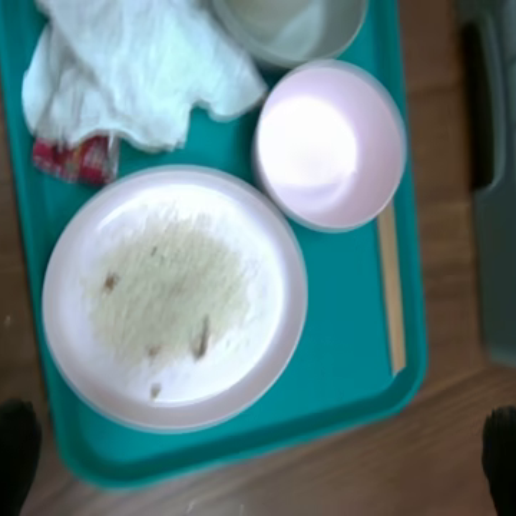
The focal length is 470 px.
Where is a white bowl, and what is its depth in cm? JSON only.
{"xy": [330, 129], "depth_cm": 36.9}
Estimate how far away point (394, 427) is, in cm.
42.7
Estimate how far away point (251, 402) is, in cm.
36.0
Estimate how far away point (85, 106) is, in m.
0.29
